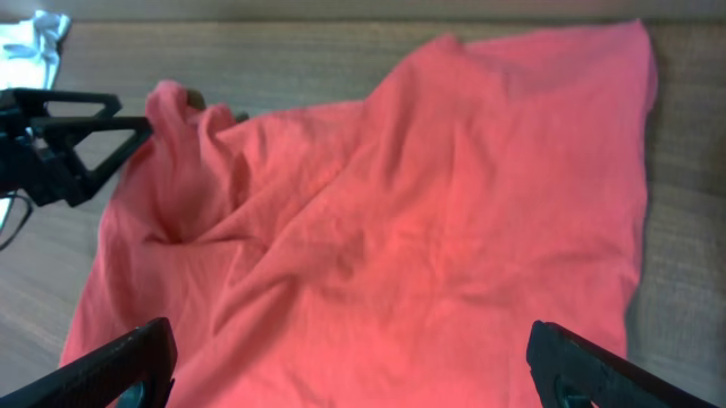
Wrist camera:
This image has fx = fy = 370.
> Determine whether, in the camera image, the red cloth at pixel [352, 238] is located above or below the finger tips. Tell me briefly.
In the camera image, the red cloth at pixel [352, 238] is above the finger tips.
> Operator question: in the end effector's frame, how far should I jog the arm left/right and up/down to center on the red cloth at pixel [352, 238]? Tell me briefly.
Move 0.007 m to the left and 0.072 m down.
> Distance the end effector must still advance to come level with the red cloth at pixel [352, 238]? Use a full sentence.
The axial distance from the jaws to the red cloth at pixel [352, 238] is 0.175 m.
